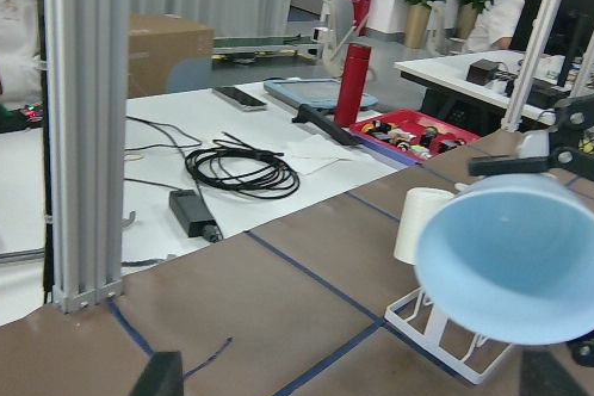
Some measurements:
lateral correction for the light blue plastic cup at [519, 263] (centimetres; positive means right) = 9.1
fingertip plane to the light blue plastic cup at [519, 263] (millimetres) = 122
